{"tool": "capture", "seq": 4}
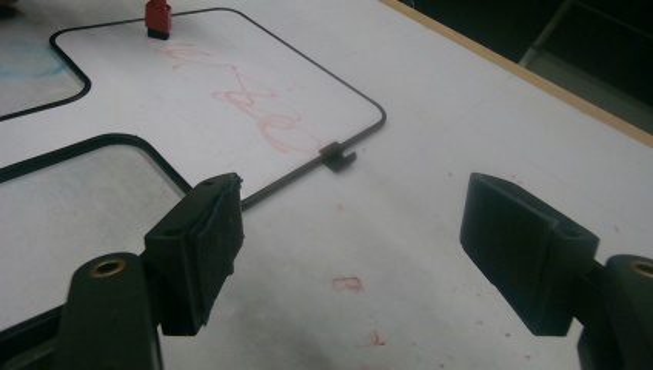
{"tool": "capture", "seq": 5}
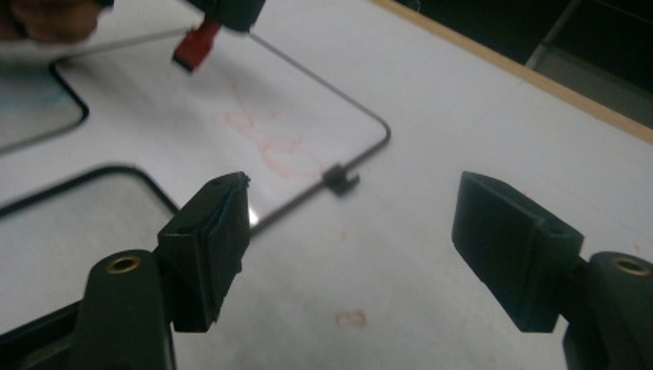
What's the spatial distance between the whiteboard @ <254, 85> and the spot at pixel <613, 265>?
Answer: They're about 0.243 m apart.
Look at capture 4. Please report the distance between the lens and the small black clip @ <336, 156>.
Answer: Somewhere near 0.215 m.
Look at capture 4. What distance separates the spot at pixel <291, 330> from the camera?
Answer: Roughly 0.140 m.
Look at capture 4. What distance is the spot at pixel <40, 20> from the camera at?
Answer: 0.249 m, roughly.
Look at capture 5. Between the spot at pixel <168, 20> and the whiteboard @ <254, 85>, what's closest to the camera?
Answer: The whiteboard @ <254, 85> is closest.
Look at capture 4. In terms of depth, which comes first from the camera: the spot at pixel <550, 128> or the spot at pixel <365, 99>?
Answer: The spot at pixel <365, 99>, by the look of it.
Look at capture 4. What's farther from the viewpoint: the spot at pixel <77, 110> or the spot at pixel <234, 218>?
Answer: That would be the spot at pixel <77, 110>.
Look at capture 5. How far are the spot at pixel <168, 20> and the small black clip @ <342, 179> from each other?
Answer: roughly 0.238 m
